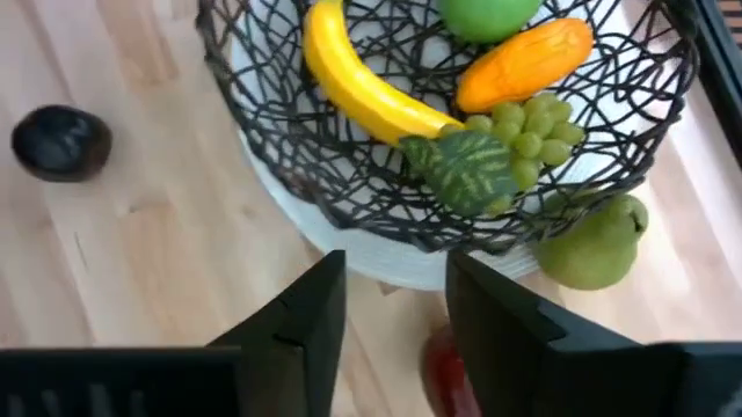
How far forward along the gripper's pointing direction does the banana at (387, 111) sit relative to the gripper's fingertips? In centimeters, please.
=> about 18.5 centimeters
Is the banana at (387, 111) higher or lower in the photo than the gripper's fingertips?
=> higher
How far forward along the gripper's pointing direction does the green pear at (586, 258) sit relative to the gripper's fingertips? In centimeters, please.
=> about 14.2 centimeters
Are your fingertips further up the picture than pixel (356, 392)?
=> yes
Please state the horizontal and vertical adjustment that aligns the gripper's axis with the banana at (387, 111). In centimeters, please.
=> 0.3 centimeters to the right, 2.4 centimeters up
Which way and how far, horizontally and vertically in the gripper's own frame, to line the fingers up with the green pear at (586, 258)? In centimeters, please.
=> 14.4 centimeters to the right, 7.3 centimeters down
